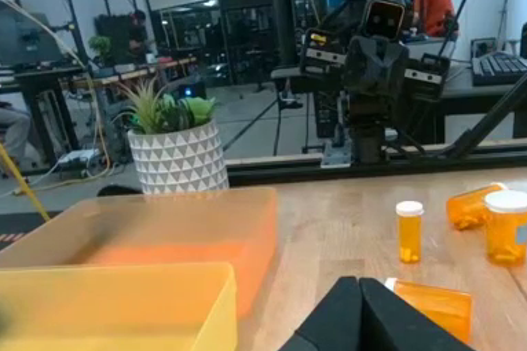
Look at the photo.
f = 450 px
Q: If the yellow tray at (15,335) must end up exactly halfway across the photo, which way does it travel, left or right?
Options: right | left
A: right
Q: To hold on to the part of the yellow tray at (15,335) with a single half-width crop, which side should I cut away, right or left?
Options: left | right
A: right
